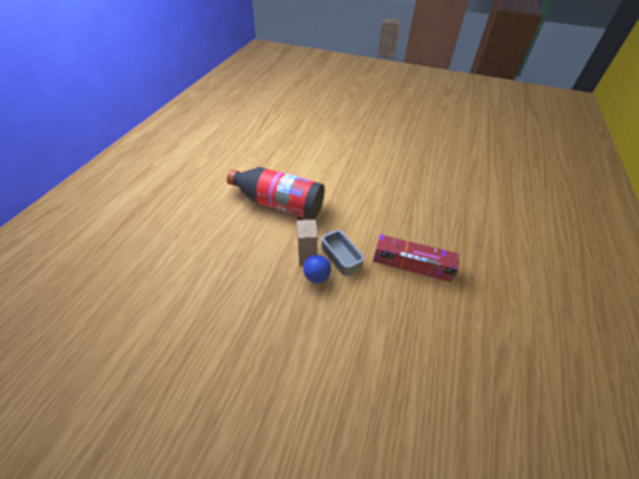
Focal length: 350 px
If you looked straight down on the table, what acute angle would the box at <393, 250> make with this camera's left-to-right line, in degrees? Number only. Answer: 18
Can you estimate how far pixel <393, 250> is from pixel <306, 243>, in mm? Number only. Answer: 136
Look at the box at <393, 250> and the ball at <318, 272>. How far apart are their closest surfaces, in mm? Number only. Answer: 74
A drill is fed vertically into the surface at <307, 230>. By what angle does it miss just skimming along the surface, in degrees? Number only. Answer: 90
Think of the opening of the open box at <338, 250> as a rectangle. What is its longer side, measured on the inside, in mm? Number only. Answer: 68
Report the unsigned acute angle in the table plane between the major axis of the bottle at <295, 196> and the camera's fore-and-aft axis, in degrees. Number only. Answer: 70
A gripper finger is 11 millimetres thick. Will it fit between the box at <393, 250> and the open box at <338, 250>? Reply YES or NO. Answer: YES.
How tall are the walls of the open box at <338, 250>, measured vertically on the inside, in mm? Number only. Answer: 20
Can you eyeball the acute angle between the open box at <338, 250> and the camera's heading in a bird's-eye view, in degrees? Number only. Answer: 34
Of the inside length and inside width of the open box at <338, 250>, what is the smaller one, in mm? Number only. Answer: 31
